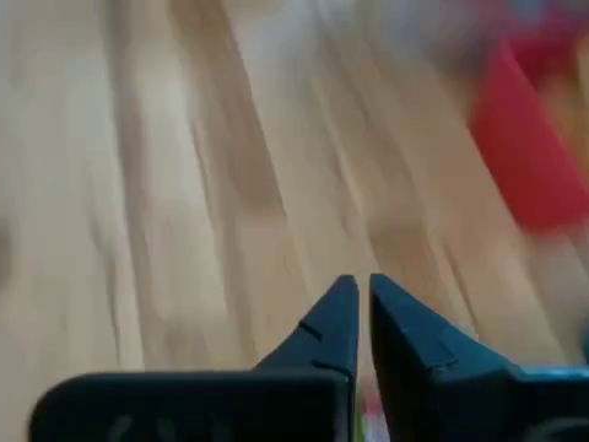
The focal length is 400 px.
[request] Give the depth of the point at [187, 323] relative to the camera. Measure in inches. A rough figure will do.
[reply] 8
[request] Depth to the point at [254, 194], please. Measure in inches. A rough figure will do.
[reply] 10
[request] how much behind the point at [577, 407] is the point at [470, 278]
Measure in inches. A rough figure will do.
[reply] 8
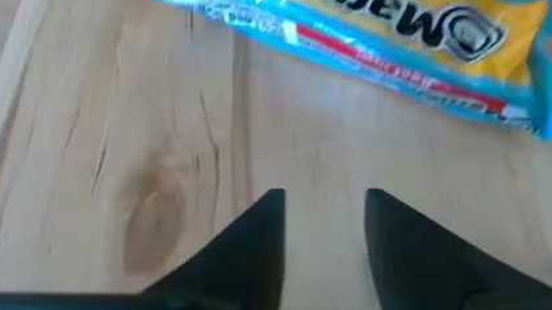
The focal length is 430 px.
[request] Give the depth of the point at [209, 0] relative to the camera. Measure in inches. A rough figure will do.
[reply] 6
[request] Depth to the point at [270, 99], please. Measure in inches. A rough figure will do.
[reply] 6
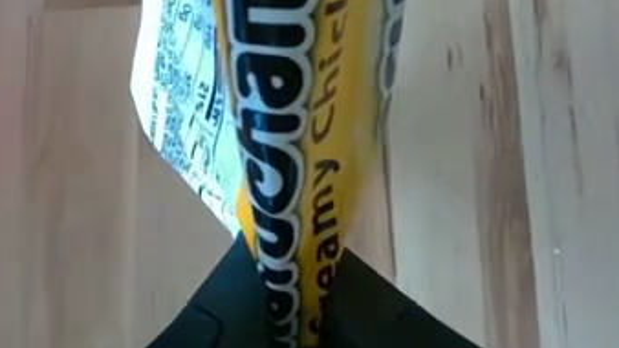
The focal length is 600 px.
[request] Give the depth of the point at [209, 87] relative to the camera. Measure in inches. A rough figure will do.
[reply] 3
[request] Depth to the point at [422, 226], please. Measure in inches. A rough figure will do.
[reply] 8
